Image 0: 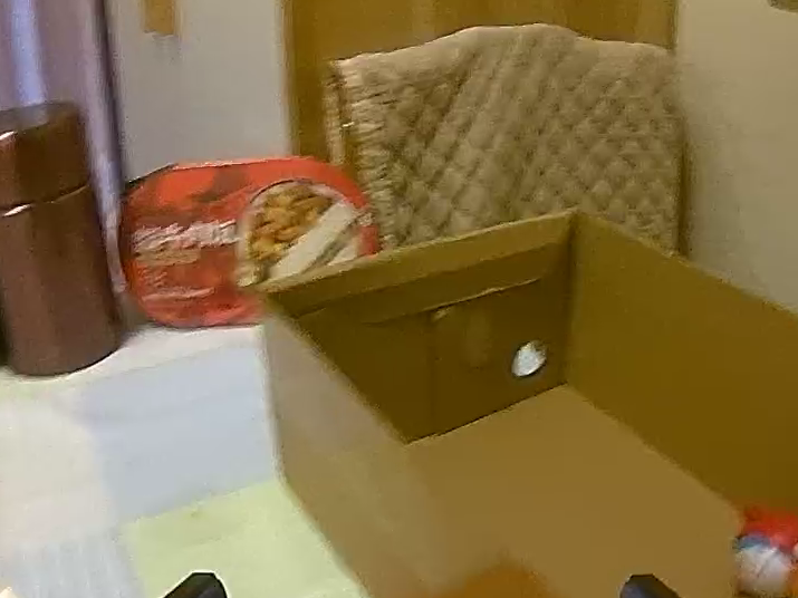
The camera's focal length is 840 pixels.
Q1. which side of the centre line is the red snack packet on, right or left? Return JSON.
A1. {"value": "left"}

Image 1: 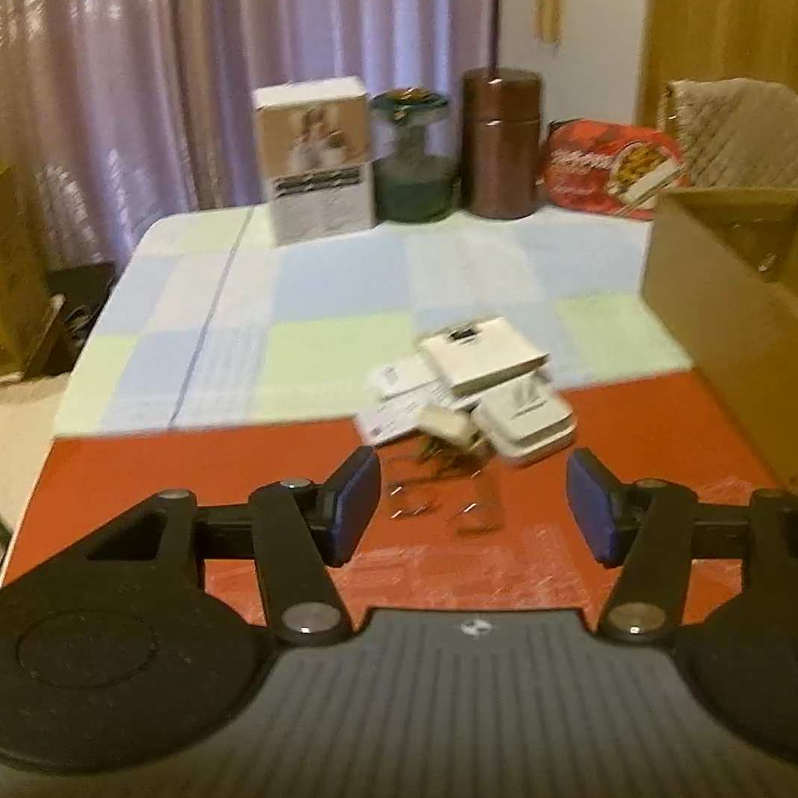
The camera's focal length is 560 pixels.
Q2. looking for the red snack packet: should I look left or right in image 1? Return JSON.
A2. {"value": "right"}

